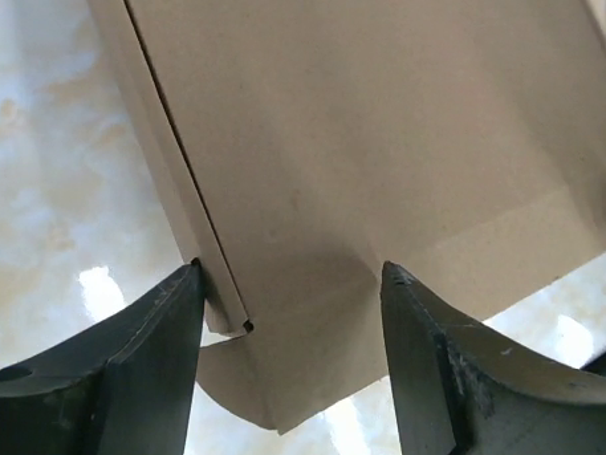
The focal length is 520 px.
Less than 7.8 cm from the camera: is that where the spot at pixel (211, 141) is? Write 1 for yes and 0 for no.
0
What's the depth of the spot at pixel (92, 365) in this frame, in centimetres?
7.8
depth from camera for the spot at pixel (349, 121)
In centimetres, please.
16.1
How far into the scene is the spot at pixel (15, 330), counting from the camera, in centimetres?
19.7
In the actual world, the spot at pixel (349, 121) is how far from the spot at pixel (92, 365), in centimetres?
11.0
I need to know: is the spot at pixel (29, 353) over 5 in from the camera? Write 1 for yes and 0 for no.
1
